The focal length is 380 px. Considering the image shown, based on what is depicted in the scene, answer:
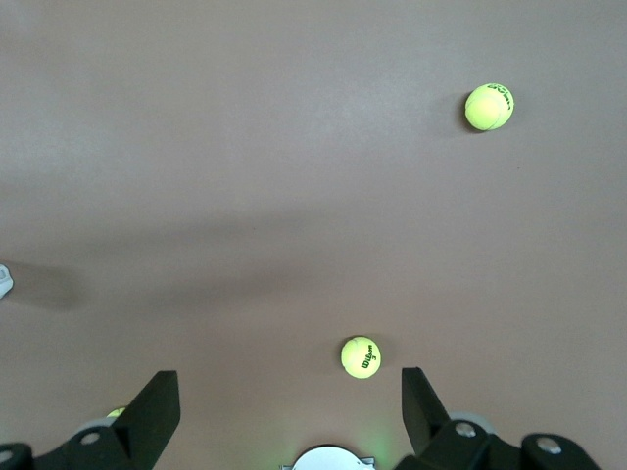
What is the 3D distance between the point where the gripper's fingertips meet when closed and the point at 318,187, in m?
0.487

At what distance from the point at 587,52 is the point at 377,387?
65.5 cm

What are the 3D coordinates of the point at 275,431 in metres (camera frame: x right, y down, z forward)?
(-0.078, 0.379, 0.733)

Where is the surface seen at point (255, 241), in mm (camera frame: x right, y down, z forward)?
(-104, 8, 652)

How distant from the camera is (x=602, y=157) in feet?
2.008

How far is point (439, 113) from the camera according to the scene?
60.1 cm

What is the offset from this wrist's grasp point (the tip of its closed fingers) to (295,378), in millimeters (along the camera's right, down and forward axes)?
(-27, 206, 544)

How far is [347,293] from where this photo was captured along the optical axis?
66.9 centimetres

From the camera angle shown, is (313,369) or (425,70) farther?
(313,369)

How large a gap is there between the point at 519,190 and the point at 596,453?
21.74 inches

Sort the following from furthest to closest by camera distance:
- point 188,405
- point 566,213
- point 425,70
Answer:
1. point 188,405
2. point 566,213
3. point 425,70

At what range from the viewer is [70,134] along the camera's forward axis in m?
0.616

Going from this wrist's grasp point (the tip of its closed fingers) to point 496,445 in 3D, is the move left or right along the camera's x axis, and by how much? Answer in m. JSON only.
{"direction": "right", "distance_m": 0.060}

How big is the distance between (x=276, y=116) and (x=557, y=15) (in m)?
0.453

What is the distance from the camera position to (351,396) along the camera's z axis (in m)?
0.714

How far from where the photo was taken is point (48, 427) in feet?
2.419

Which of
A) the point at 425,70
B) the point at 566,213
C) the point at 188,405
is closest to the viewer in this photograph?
the point at 425,70

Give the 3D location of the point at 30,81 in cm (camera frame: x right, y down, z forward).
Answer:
(-45.4, -24.7, 59.9)

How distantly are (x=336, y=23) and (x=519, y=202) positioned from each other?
0.412 m

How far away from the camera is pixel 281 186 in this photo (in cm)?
63.1

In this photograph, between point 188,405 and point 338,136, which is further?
point 188,405

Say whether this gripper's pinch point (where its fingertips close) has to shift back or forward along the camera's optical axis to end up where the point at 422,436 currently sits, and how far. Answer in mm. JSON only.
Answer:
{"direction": "back", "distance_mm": 42}

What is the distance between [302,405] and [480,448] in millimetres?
682

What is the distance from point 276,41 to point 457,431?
23.75 inches

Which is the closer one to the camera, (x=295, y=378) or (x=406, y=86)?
(x=406, y=86)

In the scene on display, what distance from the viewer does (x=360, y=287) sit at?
667mm

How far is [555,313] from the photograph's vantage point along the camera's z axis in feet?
2.206
